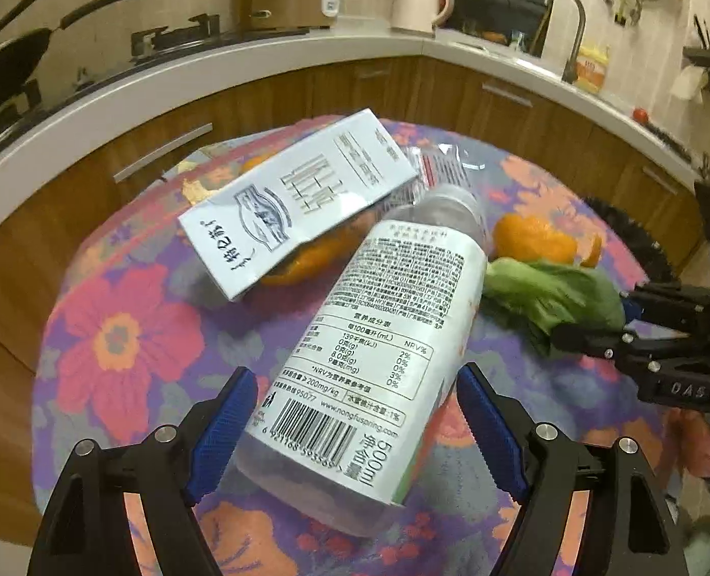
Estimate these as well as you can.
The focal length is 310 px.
Tell me which of the spot at pixel (445, 397) and the spot at pixel (596, 428) sits nearer to the lens.
a. the spot at pixel (596, 428)
b. the spot at pixel (445, 397)
b
In terms of depth, which comes first from the camera: the spot at pixel (618, 245) or the spot at pixel (237, 36)?
a. the spot at pixel (237, 36)
b. the spot at pixel (618, 245)
b
Q: distance between the spot at pixel (257, 176) and the spot at pixel (414, 283)?
a. 44.8 cm
b. 10.4 cm
c. 5.0 cm
d. 21.6 cm
b
Guess how far the spot at pixel (497, 143) is from the lens.
a. 38.8 cm
b. 146.6 cm
c. 75.5 cm
d. 20.0 cm
c
Would you say the spot at pixel (414, 283) or the spot at pixel (257, 176) is farther from the camera?
a. the spot at pixel (257, 176)
b. the spot at pixel (414, 283)
a
Please compute the straight-line distance between the spot at pixel (618, 245) and the spot at pixel (237, 36).
a. 42.5 cm
b. 71.4 cm
c. 120.0 cm
b
Please estimate how far the spot at pixel (497, 143) lies from the spot at pixel (596, 428).
a. 83.1 cm
b. 40.0 cm
a
